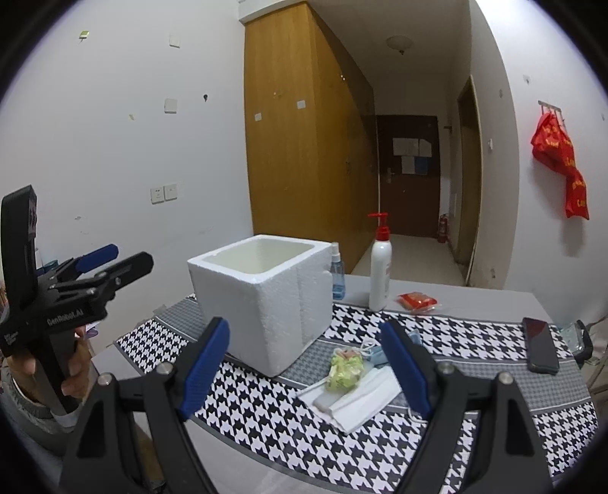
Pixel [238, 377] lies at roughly 31.4 cm from the camera.
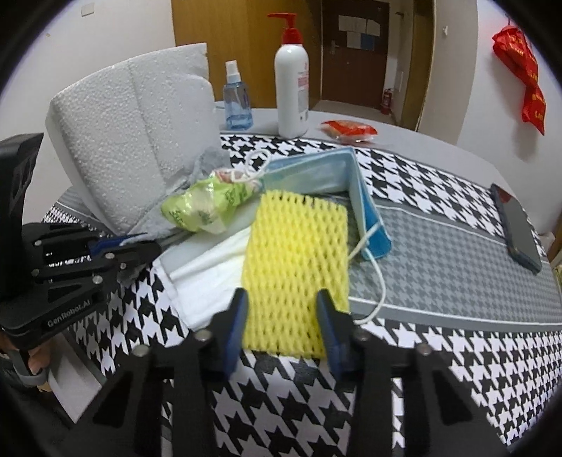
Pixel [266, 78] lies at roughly 124.1 cm from the camera.
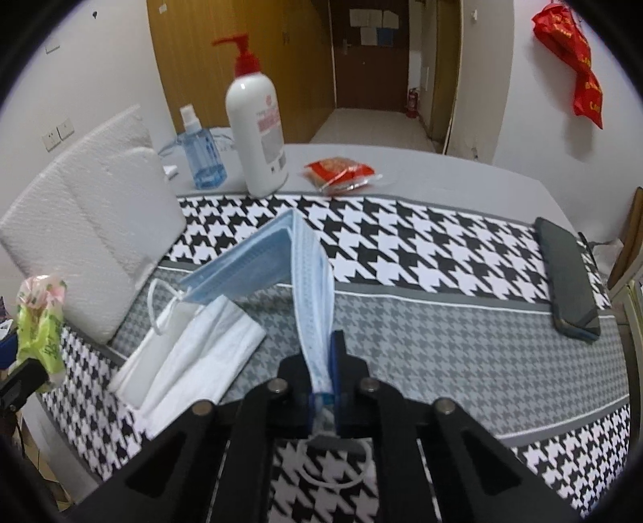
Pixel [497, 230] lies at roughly 22.4 cm from the camera.
